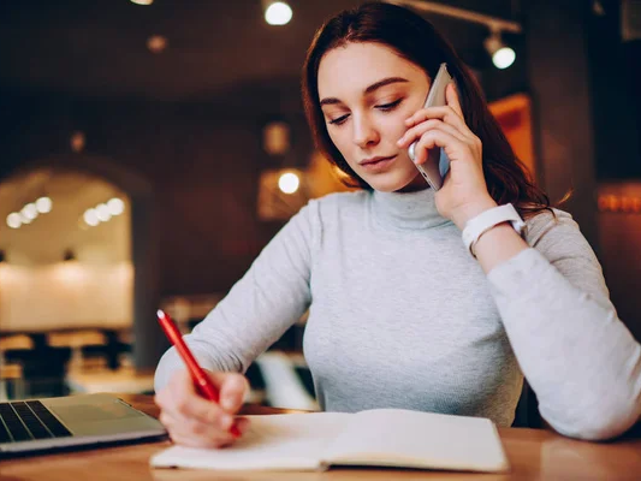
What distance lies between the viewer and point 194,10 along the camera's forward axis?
16.8 feet

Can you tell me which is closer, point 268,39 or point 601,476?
point 601,476

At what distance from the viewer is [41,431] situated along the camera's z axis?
921 mm

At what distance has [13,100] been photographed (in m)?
7.27

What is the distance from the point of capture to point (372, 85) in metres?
1.22

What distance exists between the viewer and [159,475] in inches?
30.3

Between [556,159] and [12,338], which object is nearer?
[556,159]

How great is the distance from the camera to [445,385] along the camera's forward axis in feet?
3.93

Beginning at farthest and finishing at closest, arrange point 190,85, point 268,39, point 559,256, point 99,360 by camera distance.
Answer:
point 99,360
point 190,85
point 268,39
point 559,256

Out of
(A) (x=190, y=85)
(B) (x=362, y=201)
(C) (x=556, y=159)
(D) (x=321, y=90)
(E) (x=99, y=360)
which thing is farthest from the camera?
(E) (x=99, y=360)

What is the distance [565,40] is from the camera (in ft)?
15.0

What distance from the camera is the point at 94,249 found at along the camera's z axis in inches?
574

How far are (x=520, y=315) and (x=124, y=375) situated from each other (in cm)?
529

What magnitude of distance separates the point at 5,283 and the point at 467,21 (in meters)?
11.3

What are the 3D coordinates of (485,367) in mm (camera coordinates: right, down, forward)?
(292, 225, 1202)

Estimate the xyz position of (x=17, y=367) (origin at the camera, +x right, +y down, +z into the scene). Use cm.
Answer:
(-464, 194, 1032)

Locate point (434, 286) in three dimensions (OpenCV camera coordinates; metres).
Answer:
(0.22, 0.09, 1.29)

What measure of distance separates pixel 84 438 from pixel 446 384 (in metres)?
0.61

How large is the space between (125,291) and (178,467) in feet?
46.2

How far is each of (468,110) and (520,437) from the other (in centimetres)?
68

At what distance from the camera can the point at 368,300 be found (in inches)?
52.9

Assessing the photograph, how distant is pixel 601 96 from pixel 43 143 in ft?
18.7
